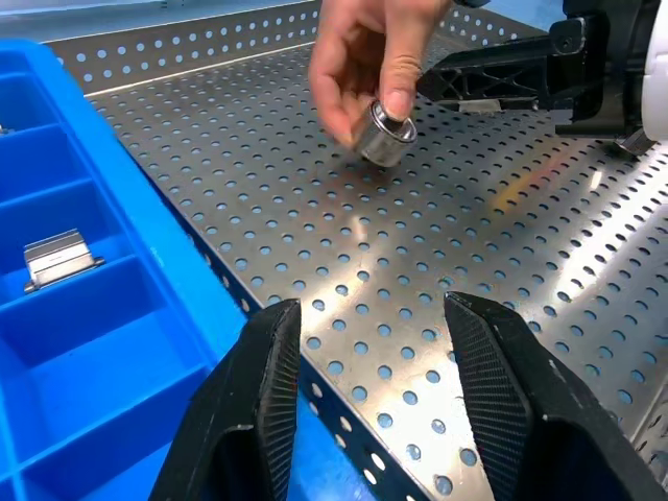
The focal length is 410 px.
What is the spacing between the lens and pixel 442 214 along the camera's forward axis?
27.1cm

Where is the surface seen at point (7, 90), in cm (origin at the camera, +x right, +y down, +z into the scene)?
(-17.2, -8.6, 21.3)

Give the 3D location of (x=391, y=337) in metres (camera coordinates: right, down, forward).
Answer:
(0.028, 0.041, 0.201)

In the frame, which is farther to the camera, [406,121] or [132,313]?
[406,121]

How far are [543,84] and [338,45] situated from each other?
113 mm

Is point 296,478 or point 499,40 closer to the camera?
point 296,478

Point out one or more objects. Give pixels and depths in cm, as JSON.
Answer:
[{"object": "roller", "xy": [383, 133], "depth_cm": 24.7}]

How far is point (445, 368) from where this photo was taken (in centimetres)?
19.2

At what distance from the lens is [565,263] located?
0.25 meters

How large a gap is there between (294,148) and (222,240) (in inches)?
4.18

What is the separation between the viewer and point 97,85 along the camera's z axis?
0.34m

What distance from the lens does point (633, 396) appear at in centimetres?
19.2

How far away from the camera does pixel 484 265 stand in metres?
0.24

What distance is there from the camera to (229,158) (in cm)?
29.3

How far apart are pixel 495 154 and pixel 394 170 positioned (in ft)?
0.30

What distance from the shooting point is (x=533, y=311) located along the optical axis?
22.1 centimetres

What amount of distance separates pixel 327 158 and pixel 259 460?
0.26 m
